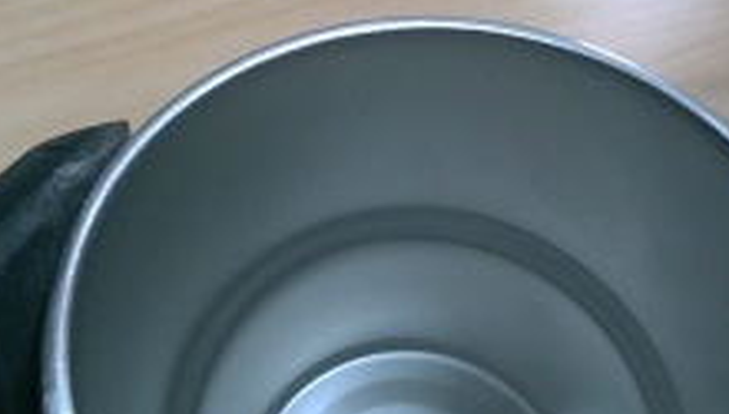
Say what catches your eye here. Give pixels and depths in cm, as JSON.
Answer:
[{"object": "steel cup", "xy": [468, 293], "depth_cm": 10.6}]

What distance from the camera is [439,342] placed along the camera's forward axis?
0.111m

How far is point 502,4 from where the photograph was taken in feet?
0.845

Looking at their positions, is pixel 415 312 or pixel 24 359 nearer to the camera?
pixel 24 359

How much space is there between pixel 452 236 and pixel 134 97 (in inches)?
6.08

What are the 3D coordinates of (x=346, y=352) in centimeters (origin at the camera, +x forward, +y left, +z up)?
(11.0, 0.3, -2.2)

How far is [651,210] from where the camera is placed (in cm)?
8.9

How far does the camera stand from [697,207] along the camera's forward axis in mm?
85

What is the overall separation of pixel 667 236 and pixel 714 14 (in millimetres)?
206

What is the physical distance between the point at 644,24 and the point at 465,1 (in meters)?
0.064

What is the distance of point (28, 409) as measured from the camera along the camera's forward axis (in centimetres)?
7.3

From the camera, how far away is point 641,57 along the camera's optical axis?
0.242 meters

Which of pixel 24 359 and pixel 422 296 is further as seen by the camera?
pixel 422 296

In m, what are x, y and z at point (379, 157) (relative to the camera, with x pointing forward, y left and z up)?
(0.096, -0.002, 0.007)

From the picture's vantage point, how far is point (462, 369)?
0.366 feet

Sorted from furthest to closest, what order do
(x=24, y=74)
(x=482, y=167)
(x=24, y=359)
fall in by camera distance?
1. (x=24, y=74)
2. (x=482, y=167)
3. (x=24, y=359)

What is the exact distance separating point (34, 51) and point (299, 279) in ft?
0.593

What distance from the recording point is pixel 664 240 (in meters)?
0.089
